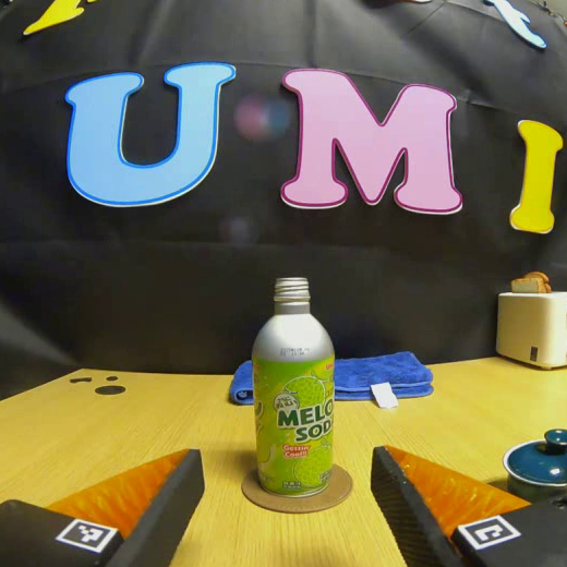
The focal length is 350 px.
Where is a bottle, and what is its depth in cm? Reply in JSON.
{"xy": [292, 350], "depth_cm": 24.2}
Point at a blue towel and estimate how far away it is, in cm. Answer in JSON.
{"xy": [395, 370], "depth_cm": 59.2}
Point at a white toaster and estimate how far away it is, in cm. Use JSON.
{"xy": [540, 339], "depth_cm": 56.3}
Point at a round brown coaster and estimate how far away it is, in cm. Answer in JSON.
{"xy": [322, 501], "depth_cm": 23.6}
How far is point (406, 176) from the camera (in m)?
0.602
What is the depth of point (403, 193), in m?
0.609
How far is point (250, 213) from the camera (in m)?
0.595
